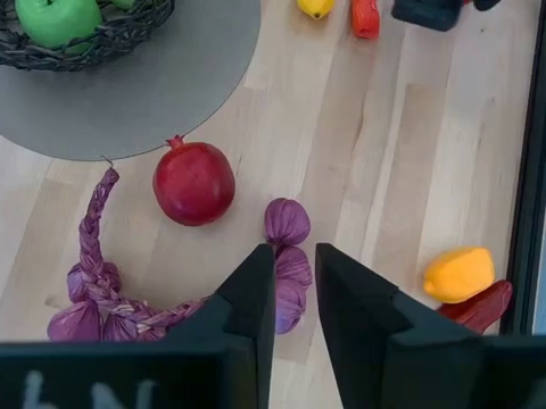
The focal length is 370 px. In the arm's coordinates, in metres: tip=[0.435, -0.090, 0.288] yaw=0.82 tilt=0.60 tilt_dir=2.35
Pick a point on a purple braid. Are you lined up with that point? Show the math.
Purple braid: at (107, 289)
Going straight down, the gripper lands at: (262, 285)
Error right in the image: about -0.145 m
Error up in the image: about -0.006 m
Image right, in the arm's axes = (cos(yaw), sin(yaw)) = (cos(0.82), sin(0.82)) = (0.682, 0.731)
Image up, in the arm's axes = (-sin(yaw), cos(yaw)) = (-0.731, 0.682)
Move = error right * image right + error up * image up = -0.145 * (0.682, 0.731) + (-0.006) * (-0.731, 0.682) = (-0.095, -0.110) m
Target = tip + move = (0.435, -0.090) + (-0.095, -0.110) = (0.340, -0.200) m
Length of the move = sqrt((-0.095)^2 + (-0.110)^2) = 0.145 m
Lined up (within 0.02 m)? 0.145 >= 0.02, so no
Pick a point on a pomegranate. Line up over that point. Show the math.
Pomegranate: at (193, 185)
Going straight down, the gripper lands at: (262, 285)
Error right in the image: about -0.066 m
Error up in the image: about 0.087 m
Image right, in the arm's axes = (cos(yaw), sin(yaw)) = (cos(0.82), sin(0.82)) = (0.682, 0.731)
Image up, in the arm's axes = (-sin(yaw), cos(yaw)) = (-0.731, 0.682)
Move = error right * image right + error up * image up = -0.066 * (0.682, 0.731) + 0.087 * (-0.731, 0.682) = (-0.109, 0.011) m
Target = tip + move = (0.435, -0.090) + (-0.109, 0.011) = (0.326, -0.079) m
Length of the move = sqrt((-0.109)^2 + 0.011^2) = 0.110 m
Lined up before the move (within 0.02 m)? 0.110 >= 0.02, so no
